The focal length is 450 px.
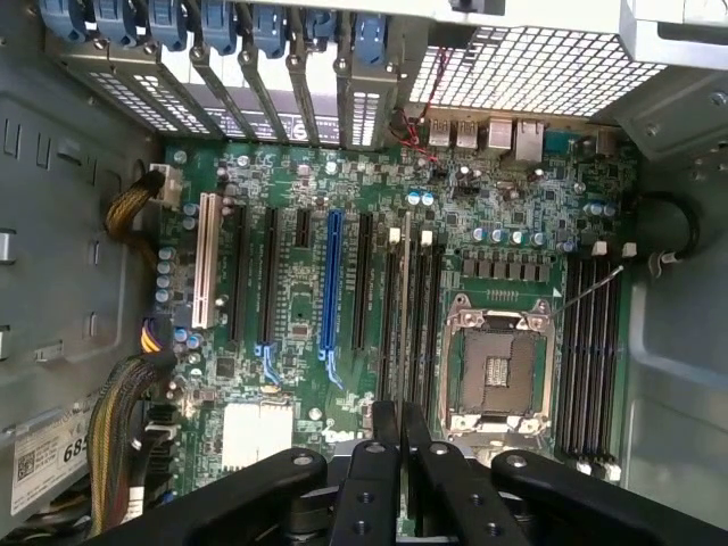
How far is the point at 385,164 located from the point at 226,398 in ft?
0.621

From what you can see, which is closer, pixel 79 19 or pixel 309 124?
pixel 79 19

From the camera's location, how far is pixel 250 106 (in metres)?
0.234

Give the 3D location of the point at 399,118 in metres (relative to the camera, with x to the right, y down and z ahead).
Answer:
(0.023, -0.099, 0.278)

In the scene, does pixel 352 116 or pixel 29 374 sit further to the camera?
pixel 352 116

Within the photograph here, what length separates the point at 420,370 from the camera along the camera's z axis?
301 mm

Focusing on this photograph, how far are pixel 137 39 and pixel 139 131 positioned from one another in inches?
4.00

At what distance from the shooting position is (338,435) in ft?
0.986

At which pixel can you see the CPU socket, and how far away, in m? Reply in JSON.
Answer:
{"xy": [501, 369], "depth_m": 0.303}

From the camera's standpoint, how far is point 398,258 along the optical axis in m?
0.299

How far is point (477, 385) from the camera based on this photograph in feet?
0.989

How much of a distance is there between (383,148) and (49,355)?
221 mm

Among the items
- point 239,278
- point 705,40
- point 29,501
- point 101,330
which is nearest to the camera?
point 705,40

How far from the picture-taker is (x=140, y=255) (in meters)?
0.282

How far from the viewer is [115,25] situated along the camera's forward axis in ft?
0.567

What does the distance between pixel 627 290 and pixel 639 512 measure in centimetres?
26.5

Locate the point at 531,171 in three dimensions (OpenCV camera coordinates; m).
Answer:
(0.114, -0.072, 0.302)

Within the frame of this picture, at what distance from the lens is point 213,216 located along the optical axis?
28.2 centimetres

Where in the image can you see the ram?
(404, 319)
